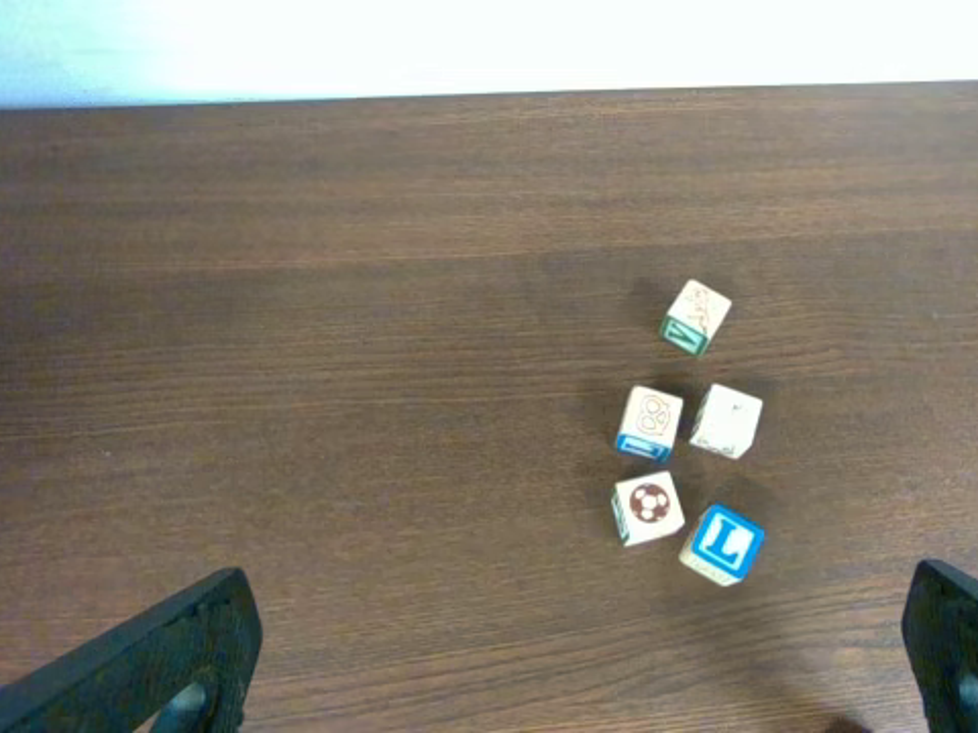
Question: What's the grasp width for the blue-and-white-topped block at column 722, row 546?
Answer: That'd be about 33 mm.

